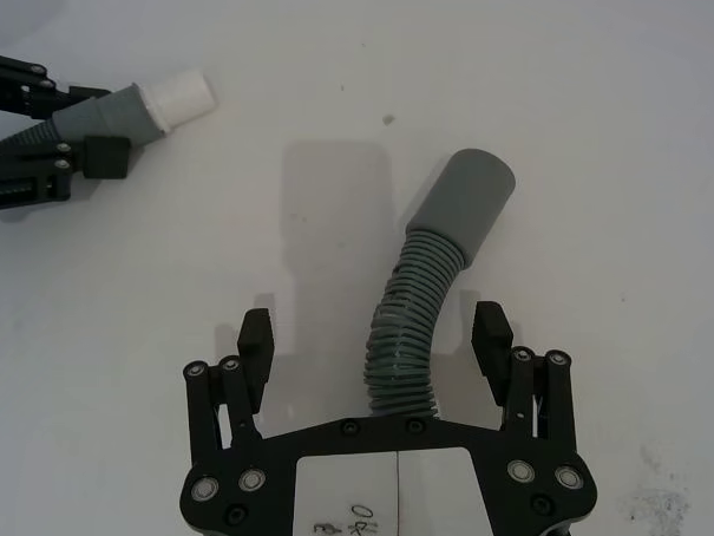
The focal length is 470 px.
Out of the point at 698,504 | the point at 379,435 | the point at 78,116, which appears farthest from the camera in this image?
the point at 78,116

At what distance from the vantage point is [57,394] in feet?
0.593

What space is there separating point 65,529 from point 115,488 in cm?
2.0

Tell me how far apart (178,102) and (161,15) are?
0.072 m

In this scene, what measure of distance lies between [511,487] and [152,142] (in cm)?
20.7

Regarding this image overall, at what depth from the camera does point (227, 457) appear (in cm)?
11.1

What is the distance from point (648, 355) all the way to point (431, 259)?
89 mm

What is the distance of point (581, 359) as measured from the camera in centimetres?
16.8

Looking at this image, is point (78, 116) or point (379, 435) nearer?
point (379, 435)

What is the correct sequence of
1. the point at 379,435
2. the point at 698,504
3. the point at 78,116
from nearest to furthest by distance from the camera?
1. the point at 379,435
2. the point at 698,504
3. the point at 78,116

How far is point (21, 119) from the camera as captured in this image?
223 millimetres

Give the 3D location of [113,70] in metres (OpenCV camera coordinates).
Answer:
(-0.124, -0.101, 0.235)

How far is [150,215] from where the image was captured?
20.6cm

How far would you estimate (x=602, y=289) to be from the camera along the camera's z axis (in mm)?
176

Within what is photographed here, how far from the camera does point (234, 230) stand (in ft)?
0.661

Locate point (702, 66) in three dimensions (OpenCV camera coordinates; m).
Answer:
(0.154, -0.090, 0.205)

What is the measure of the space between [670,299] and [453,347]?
83 millimetres

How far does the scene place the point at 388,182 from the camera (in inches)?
7.99

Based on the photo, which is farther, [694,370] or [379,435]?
[694,370]

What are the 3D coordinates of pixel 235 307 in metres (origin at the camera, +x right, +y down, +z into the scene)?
(-0.049, 0.016, 0.189)

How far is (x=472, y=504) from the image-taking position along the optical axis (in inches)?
3.88

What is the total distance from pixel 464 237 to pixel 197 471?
0.104 m

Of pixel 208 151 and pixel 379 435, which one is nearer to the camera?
pixel 379 435
